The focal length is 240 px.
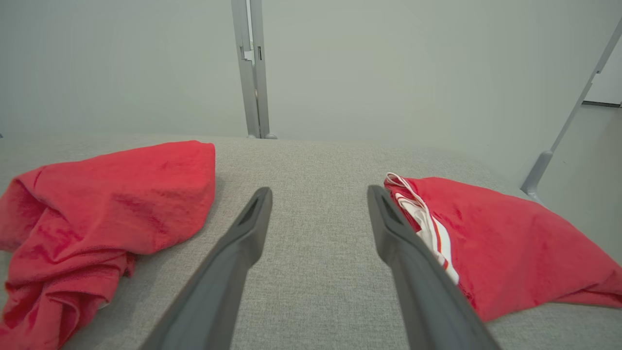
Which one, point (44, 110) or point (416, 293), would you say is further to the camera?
point (44, 110)

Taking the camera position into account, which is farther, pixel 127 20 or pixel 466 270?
pixel 127 20

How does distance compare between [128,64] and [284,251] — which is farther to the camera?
[128,64]

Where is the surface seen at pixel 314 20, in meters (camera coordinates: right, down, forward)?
(0.009, -0.406, 0.630)

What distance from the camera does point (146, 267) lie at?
8.37 inches

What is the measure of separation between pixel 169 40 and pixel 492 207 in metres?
0.829

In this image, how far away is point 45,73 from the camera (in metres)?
0.717

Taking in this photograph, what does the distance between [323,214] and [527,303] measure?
0.197m

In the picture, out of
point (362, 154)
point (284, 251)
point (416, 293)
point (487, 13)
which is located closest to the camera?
point (416, 293)

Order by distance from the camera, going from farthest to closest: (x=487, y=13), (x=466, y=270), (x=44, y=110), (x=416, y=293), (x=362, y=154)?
(x=44, y=110), (x=487, y=13), (x=362, y=154), (x=466, y=270), (x=416, y=293)

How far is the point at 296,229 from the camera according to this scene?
10.06 inches

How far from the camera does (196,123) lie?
2.577ft

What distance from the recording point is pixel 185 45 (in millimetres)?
667

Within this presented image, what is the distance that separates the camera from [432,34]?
626 millimetres

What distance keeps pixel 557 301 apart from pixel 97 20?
1074 mm

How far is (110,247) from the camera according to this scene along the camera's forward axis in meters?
0.166

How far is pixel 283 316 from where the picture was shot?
0.607ft

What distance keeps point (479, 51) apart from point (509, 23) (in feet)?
0.299

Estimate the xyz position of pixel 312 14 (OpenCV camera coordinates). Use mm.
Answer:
(5, -418, 623)

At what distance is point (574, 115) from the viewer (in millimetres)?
697

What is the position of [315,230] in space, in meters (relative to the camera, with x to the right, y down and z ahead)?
(0.005, 0.060, 0.256)

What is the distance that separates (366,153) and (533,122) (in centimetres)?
67.4

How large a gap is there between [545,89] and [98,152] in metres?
1.093
